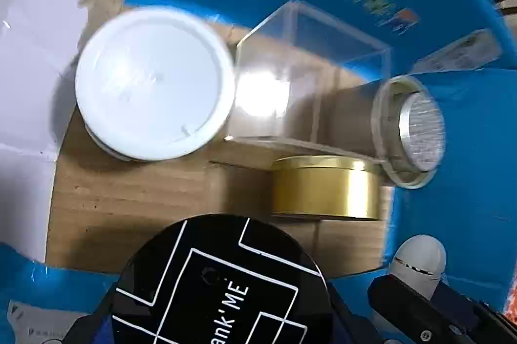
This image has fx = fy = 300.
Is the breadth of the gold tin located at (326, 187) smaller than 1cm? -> No.
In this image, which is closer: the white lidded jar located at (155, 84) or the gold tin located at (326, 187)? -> Between the white lidded jar located at (155, 84) and the gold tin located at (326, 187), the lens is nearest to the white lidded jar.
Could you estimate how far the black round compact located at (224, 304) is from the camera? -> From the viewpoint of this photo, the black round compact located at (224, 304) is 9cm away.
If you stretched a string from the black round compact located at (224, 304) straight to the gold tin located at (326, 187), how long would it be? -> The segment joining the black round compact located at (224, 304) and the gold tin located at (326, 187) has a length of 7cm.
